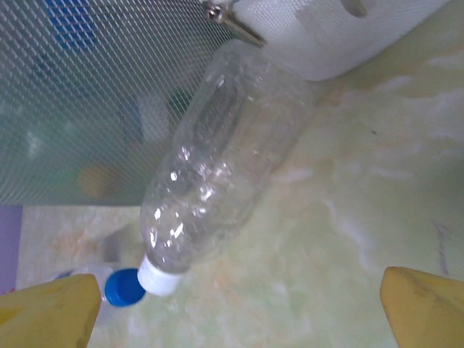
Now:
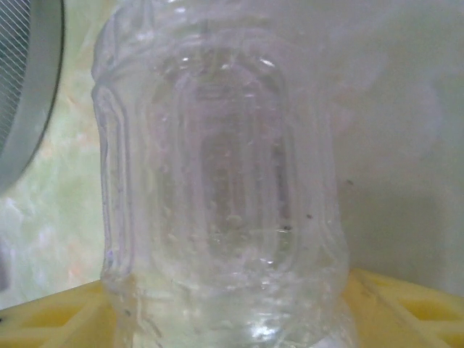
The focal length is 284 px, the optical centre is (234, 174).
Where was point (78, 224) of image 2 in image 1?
[231, 244]
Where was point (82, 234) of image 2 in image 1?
[233, 253]
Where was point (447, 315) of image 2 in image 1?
on the gripper
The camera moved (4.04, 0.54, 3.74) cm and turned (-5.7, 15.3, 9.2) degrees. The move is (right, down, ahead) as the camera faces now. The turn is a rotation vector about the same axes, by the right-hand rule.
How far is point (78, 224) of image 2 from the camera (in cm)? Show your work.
Match in image 1: (231, 244)
Lens distortion: small
Without the rotation = (231, 244) rotated by (5.7, -15.3, -9.2) degrees = (164, 222)
Shift in x = 164 - 78 = 86 px
Pixels from centre = 164 - 234 = -70 px
Depth = (focal length * move right - pixels from centre * move ahead) / shift = (284 * 4.04 - (-70) * 3.74) / 86 = (1147.36 - (-261.8)) / 86 = 1409.16 / 86 = 16.4 cm
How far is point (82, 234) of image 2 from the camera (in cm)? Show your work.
Match in image 1: (233, 253)
Lens distortion: small
Without the rotation = (233, 253) rotated by (5.7, -15.3, -9.2) degrees = (167, 231)
Shift in x = 167 - 82 = 85 px
Pixels from centre = 167 - 234 = -67 px
Depth = (focal length * move right - pixels from centre * move ahead) / shift = (284 * 4.04 - (-67) * 3.74) / 85 = (1147.36 - (-250.58)) / 85 = 1397.94 / 85 = 16.4 cm
